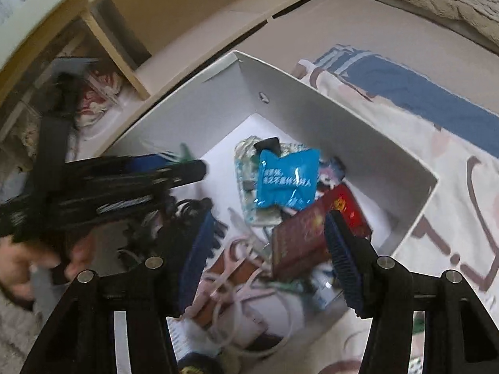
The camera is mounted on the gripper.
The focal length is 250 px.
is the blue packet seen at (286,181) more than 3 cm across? yes
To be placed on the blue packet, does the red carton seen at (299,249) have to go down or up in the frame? up
